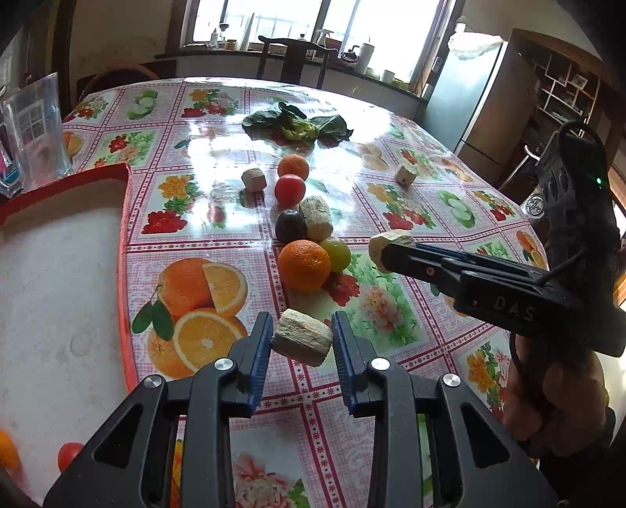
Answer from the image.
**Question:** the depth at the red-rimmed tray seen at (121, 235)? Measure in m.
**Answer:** 0.132 metres

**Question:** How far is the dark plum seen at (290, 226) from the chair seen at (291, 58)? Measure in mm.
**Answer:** 1423 millimetres

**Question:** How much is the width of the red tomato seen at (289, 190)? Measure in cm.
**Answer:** 3.1 centimetres

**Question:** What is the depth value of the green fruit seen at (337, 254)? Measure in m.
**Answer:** 0.183 metres

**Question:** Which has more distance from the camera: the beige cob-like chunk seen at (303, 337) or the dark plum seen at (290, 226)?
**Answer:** the dark plum

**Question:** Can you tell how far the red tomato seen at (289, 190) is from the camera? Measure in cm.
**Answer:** 22.0 centimetres

